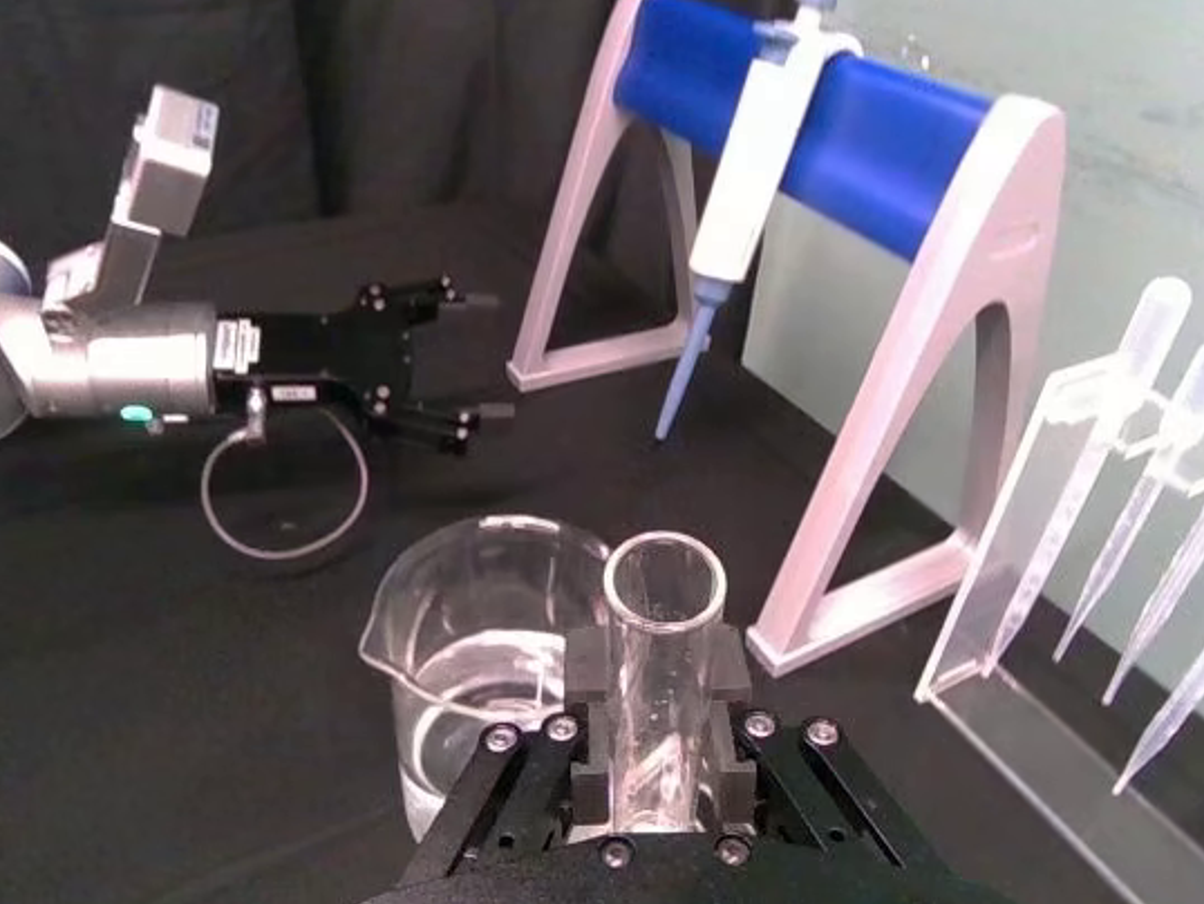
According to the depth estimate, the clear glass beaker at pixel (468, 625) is 14.5 inches from the camera.
